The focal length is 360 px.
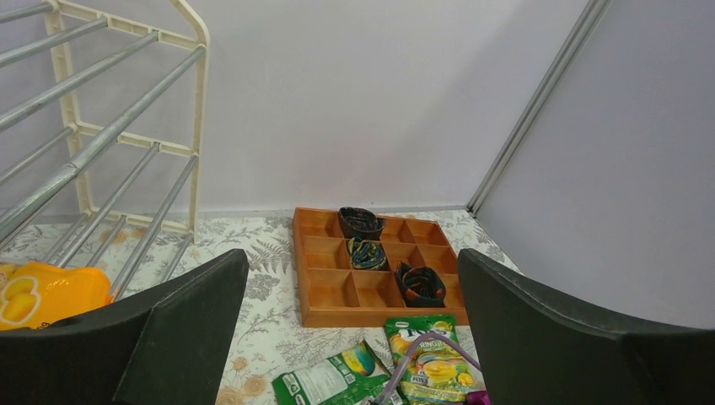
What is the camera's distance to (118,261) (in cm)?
58.4

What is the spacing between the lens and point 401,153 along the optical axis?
865 millimetres

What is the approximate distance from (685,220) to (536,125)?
387 mm

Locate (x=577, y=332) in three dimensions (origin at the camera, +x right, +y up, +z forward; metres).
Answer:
(0.042, -0.024, 0.069)

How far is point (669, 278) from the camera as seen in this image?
700 mm

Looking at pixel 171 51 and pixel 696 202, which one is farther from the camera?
pixel 696 202

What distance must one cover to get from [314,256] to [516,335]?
0.642m

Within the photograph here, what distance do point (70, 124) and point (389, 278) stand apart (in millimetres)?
560

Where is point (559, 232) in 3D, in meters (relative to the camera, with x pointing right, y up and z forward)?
(0.495, -0.064, 0.891)

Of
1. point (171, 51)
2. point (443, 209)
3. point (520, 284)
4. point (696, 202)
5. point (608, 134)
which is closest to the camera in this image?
point (520, 284)

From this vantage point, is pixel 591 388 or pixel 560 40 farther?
pixel 560 40

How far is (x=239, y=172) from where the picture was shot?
0.723m

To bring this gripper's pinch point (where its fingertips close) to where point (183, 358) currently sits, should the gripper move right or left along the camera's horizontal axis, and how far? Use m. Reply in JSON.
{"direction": "left", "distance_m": 0.044}

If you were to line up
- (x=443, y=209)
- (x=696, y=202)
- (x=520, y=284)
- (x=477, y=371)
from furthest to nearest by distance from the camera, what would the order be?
(x=443, y=209) → (x=696, y=202) → (x=477, y=371) → (x=520, y=284)

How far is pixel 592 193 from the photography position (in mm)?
821

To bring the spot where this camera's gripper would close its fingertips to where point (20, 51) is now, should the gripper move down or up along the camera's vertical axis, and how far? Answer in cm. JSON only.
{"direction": "up", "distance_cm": 15.8}

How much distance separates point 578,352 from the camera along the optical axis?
0.225ft

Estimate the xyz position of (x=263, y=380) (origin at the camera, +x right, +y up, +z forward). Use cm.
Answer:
(-13.4, -24.4, 50.4)

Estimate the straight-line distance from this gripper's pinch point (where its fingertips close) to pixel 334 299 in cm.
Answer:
52.3

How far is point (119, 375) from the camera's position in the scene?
6.8 centimetres

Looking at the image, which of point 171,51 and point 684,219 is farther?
point 684,219

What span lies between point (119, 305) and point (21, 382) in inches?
1.38

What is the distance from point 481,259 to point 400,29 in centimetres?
64.5

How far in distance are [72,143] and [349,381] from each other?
0.537 m

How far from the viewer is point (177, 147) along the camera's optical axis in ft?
1.794

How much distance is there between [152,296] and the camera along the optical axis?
0.091 meters

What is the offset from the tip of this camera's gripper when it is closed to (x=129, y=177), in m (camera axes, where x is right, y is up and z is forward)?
(-0.298, 0.056, 0.321)
